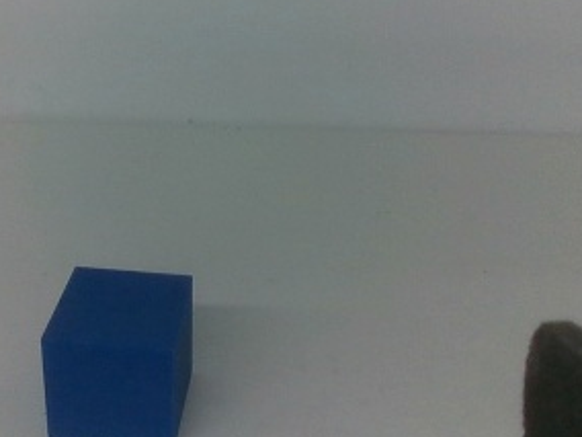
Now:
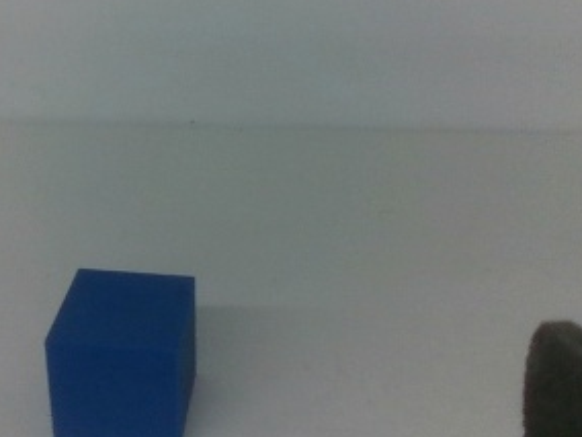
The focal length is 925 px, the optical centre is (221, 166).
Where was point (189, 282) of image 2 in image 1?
[186, 280]
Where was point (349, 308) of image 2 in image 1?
[347, 308]
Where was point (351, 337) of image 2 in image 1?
[349, 337]
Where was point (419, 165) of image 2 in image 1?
[418, 165]
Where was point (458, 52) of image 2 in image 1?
[458, 52]
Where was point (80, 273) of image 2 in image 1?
[77, 272]
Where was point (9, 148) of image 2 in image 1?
[6, 146]
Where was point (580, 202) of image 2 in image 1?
[580, 203]
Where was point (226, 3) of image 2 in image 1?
[226, 1]
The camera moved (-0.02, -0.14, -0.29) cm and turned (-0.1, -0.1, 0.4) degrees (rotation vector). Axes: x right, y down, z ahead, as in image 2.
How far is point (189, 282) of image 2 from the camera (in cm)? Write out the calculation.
In image 1: (186, 280)
Lens distortion: small
With the camera's turn undone = (186, 280) rotated by (0.1, 0.1, -0.4) degrees = (188, 279)
Parallax in y = 279 - 282 = -3 px, too small to triangulate
Depth ~ 37.9 cm
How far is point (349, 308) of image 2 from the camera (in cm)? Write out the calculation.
In image 1: (347, 308)
Lens distortion: small
With the camera's turn undone = (347, 308) rotated by (0.1, 0.1, -0.4) degrees = (350, 305)
Parallax in y = 305 - 308 = -3 px, too small to triangulate
Depth ~ 45.4 cm
